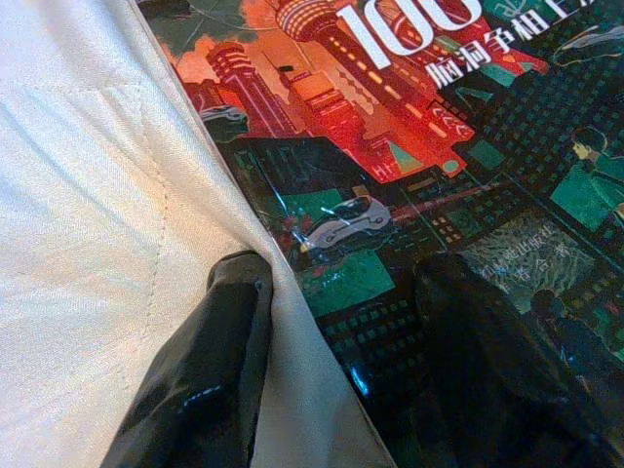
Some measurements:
straight-line distance the surface at x=562, y=129 to the surface at x=88, y=357 ... 144 millimetres
the surface at x=233, y=238 → the surface at x=569, y=84 length ... 115 millimetres
camera proximity the surface at x=569, y=84 vs the surface at x=88, y=357 ... The surface at x=88, y=357
measured depth of the surface at x=529, y=310 ... 99 millimetres
the surface at x=233, y=238 depth value ... 100 millimetres
